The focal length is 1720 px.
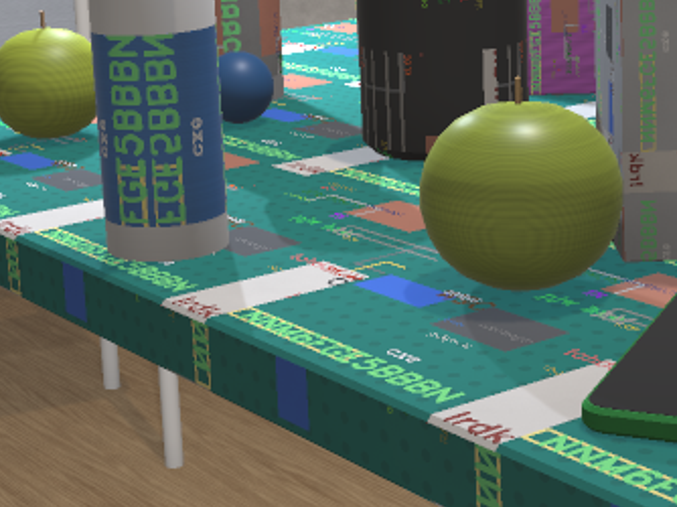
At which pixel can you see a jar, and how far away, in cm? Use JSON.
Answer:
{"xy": [436, 31], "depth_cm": 85.8}

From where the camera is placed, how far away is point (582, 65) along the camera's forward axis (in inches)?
40.83

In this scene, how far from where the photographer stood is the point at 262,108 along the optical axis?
99.2 centimetres

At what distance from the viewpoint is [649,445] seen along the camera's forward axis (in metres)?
0.512

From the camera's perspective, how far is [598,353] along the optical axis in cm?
59.0

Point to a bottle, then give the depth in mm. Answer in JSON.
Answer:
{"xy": [157, 78], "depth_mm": 703}

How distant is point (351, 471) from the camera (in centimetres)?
255.6

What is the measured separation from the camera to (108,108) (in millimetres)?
715

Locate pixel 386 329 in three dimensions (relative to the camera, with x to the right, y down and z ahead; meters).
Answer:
(0.017, 0.027, 0.625)

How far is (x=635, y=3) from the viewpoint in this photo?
0.664 meters

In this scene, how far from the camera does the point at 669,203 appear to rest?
0.686m
